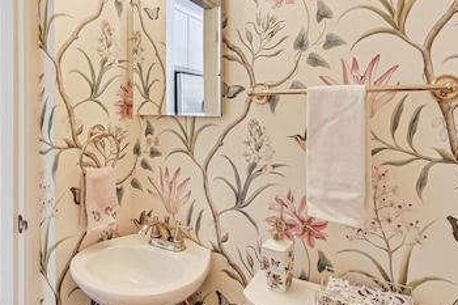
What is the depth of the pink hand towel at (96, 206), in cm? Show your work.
Endpoints: (100, 167), (98, 237)
True size ≈ 24.4 cm
Size in the image = √((100 - 98)² + (237 - 167)²) = 70 px
Focal length ≈ 330 px
Depth = focal length · true size / size in the image = 330 · 24.4 / 70 = 115.0 cm
